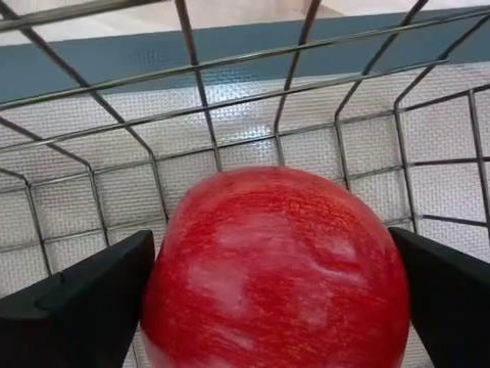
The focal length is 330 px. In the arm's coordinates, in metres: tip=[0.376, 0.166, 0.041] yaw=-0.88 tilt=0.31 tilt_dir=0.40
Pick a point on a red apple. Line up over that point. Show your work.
Red apple: pixel (277, 289)
Going straight down, the gripper lands at: (268, 244)
Offset right in the picture ≈ -0.005 m (measured parallel to the ground, though from here the point appears right of the landing spot)
Offset up in the picture ≈ -0.001 m
Picture right, in the arm's axes = (cos(yaw), sin(yaw)) = (cos(-0.88), sin(-0.88)) = (0.637, -0.771)
Picture up, in the arm's axes = (-sin(yaw), cos(yaw)) = (0.771, 0.637)
Move = offset right * picture right + offset up * picture up = -0.005 * (0.637, -0.771) + (-0.001) * (0.771, 0.637) = (-0.004, 0.003) m
New position = tip + move = (0.376, 0.166) + (-0.004, 0.003) = (0.372, 0.169) m
Length of the move = sqrt((-0.004)^2 + 0.003^2) = 0.005 m
Lined up already (within 0.02 m)? 0.005 < 0.02, so yes
